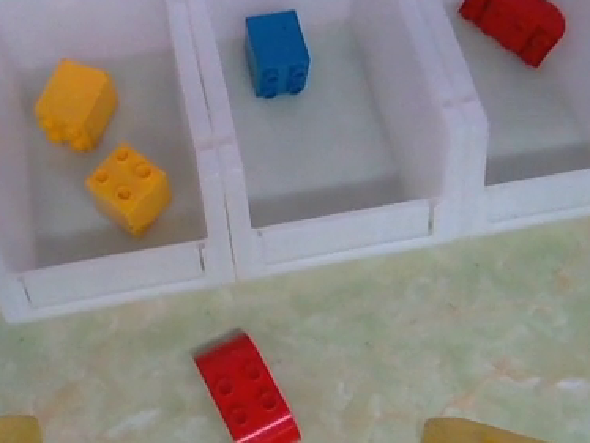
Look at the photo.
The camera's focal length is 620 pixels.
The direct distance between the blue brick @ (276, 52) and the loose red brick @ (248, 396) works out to twenty centimetres.
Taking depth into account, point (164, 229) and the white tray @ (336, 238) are ten centimetres apart.
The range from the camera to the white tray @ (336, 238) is thirty-three centimetres.
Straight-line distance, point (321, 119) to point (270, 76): four centimetres.
